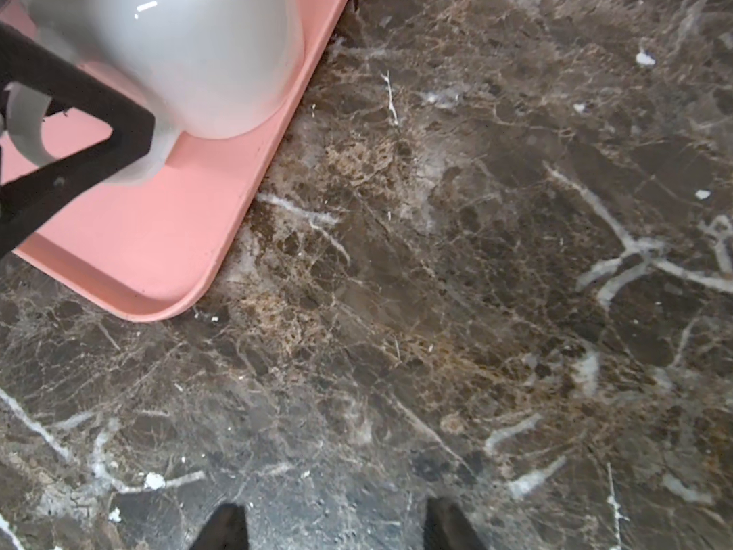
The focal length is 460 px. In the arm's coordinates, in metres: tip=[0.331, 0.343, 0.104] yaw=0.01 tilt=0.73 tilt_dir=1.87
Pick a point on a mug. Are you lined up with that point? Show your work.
Mug: pixel (193, 5)
Where the gripper would land if it went straight down: (385, 454)
Error right in the picture ≈ -0.047 m
Error up in the picture ≈ 0.134 m
Picture right, in the arm's axes = (cos(yaw), sin(yaw)) = (cos(0.01), sin(0.01)) = (1.000, 0.010)
Picture up, in the arm's axes = (-sin(yaw), cos(yaw)) = (-0.010, 1.000)
Move = error right × picture right + error up × picture up = -0.047 × (1.000, 0.010) + 0.134 × (-0.010, 1.000) = (-0.048, 0.134) m
New position = tip + move = (0.331, 0.343) + (-0.048, 0.134) = (0.283, 0.477) m
Distance to move = √((-0.048)² + 0.134²) = 0.142 m
Lined up (within 0.02 m)? 0.142 ≥ 0.02, so no
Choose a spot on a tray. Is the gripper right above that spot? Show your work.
Tray: pixel (145, 243)
Where the gripper would land if it went straight down: (385, 454)
Error right in the picture ≈ -0.113 m
Error up in the picture ≈ 0.087 m
Picture right, in the arm's axes = (cos(yaw), sin(yaw)) = (cos(0.01), sin(0.01)) = (1.000, 0.010)
Picture up, in the arm's axes = (-sin(yaw), cos(yaw)) = (-0.010, 1.000)
Move = error right × picture right + error up × picture up = -0.113 × (1.000, 0.010) + 0.087 × (-0.010, 1.000) = (-0.114, 0.086) m
New position = tip + move = (0.331, 0.343) + (-0.114, 0.086) = (0.217, 0.429) m
Distance to move = √((-0.114)² + 0.086²) = 0.143 m
Lined up (within 0.02 m)? 0.143 ≥ 0.02, so no
